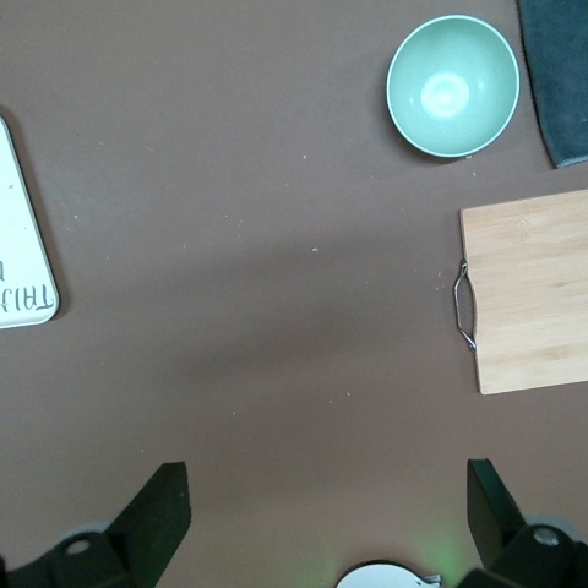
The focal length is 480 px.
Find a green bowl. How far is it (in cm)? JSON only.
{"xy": [453, 70], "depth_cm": 50.3}
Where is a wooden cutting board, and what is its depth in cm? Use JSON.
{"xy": [573, 290], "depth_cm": 56.4}
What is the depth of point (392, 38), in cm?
50.9
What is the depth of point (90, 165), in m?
0.55
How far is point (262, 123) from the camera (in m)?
0.53
